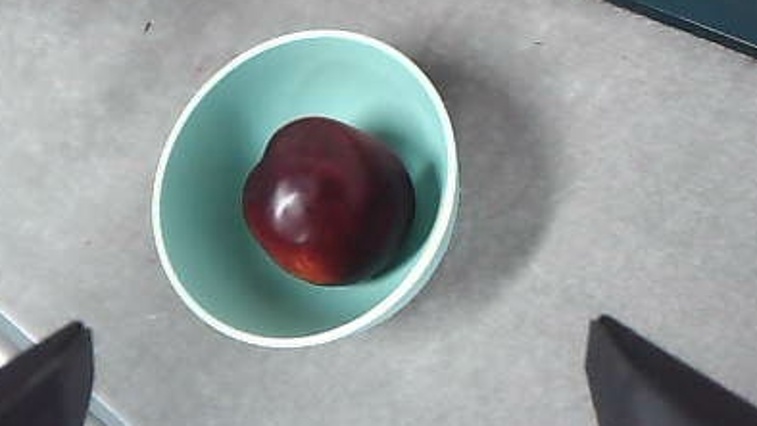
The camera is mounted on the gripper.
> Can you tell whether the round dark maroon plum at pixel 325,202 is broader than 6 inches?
no
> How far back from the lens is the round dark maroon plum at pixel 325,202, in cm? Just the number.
30.0
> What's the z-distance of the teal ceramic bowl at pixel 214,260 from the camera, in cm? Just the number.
33.5
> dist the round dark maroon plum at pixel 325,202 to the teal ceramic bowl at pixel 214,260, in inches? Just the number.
2.4
